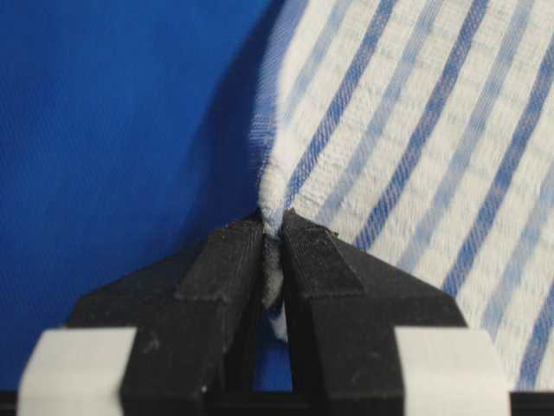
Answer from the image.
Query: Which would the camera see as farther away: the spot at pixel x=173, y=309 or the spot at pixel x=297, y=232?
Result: The spot at pixel x=297, y=232.
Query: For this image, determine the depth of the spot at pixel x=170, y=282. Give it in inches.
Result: 3.8 in.
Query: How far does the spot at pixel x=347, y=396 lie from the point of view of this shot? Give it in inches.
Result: 2.6 in.
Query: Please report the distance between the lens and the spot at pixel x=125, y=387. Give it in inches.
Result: 2.6 in.
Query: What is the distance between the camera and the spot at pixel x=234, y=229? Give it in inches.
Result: 4.8 in.
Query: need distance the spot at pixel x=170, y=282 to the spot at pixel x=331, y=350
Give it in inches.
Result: 1.3 in.
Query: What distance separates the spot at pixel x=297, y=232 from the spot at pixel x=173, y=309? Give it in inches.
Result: 1.9 in.
